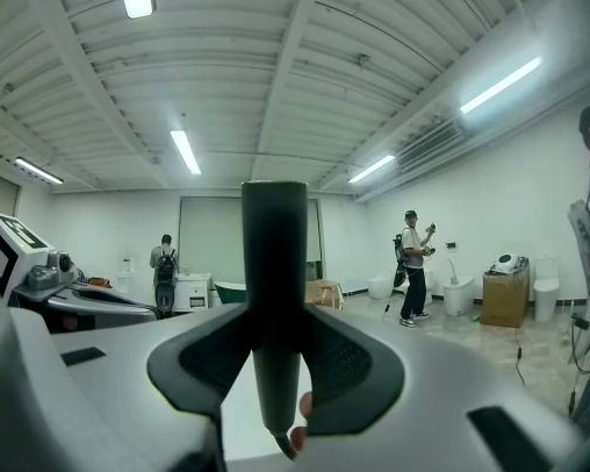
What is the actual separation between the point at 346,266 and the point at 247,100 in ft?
13.684

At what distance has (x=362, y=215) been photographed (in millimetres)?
4855

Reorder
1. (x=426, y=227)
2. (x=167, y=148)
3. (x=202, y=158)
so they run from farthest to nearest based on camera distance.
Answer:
(x=426, y=227), (x=202, y=158), (x=167, y=148)

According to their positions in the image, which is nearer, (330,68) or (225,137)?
(330,68)

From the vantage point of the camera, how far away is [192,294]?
294.5 cm

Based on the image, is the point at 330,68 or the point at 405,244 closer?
the point at 330,68

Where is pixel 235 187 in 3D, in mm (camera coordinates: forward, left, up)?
(3767, 1368, 1096)

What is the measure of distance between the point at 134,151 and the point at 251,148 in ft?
6.061

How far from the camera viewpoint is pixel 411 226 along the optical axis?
2.537 m

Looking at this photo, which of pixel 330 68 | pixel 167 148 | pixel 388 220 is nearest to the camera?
pixel 330 68

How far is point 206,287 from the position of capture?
10.034 feet

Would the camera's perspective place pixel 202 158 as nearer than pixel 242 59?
No

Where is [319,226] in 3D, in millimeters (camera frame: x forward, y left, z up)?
(4506, -647, 251)

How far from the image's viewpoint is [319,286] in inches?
108.55

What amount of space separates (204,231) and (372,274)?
14.632ft

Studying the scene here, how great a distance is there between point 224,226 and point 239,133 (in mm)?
2253

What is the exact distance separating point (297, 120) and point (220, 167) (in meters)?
1.872

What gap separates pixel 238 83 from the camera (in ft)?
4.498

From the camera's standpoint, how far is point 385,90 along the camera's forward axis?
1546mm

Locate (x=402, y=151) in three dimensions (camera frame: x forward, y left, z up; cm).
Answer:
(258.1, -187.9, 140.6)

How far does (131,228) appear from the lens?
3.048 meters

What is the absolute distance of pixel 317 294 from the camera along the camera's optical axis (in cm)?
270.7

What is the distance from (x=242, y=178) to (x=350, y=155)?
2361mm
